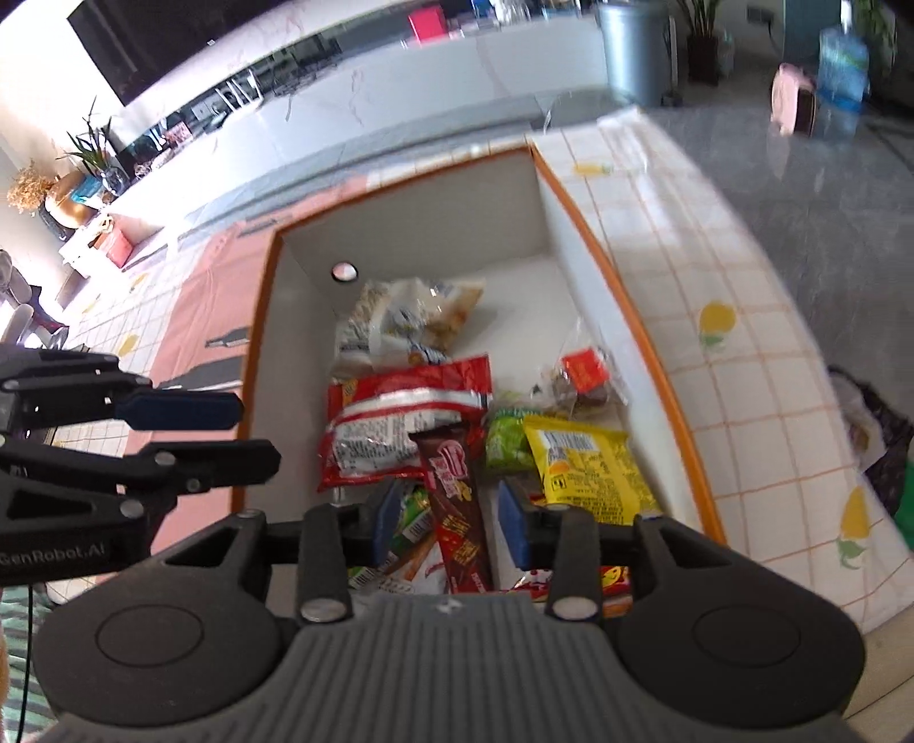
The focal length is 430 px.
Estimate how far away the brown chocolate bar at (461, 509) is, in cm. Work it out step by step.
True span ≈ 2.8 cm
Endpoints: (432, 516), (479, 506)
Span in the image = √((479 − 432)² + (516 − 506)²) = 48 px
Depth = focal length × true span / span in the image = 430 × 2.8 / 48 = 25.1 cm
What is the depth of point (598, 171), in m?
0.417
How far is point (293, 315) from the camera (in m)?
0.307
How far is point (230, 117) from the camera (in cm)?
142.1
